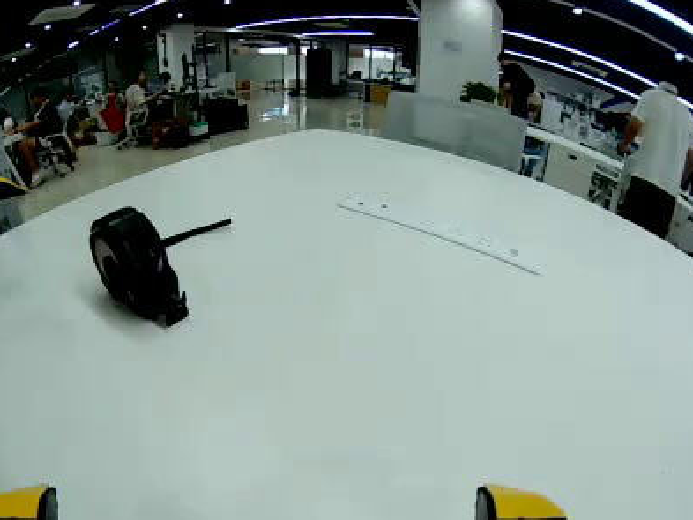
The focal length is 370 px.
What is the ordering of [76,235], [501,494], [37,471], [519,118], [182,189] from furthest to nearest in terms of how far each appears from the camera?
[519,118] → [182,189] → [76,235] → [37,471] → [501,494]

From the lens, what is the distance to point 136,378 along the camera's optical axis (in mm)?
226

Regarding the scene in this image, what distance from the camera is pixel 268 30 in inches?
223.05

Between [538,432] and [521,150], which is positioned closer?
[538,432]

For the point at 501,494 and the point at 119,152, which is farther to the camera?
the point at 119,152

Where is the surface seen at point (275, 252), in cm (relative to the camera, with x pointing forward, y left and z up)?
(40.5, 7.7, 0.8)

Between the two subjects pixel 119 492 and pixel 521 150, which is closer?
pixel 119 492

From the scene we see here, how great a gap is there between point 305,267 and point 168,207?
0.280m

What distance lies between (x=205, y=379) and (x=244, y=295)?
0.351 ft

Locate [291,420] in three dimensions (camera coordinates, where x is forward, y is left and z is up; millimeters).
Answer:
(215, 32, -100)

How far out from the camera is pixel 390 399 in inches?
9.42

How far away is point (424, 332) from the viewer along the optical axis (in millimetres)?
308

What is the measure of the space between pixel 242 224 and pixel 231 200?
0.334 feet

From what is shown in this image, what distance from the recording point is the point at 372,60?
5678mm

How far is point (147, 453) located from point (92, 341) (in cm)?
13.2

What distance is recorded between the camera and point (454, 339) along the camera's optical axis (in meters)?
0.304

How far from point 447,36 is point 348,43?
173.2 centimetres

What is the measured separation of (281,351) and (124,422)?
126mm

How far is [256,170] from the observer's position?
0.704 metres

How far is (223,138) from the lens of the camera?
4429mm

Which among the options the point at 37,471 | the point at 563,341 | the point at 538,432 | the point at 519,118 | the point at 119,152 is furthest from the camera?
the point at 119,152

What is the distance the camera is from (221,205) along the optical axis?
525 millimetres

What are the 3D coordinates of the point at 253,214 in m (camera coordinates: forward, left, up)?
(0.501, 0.127, 0.065)
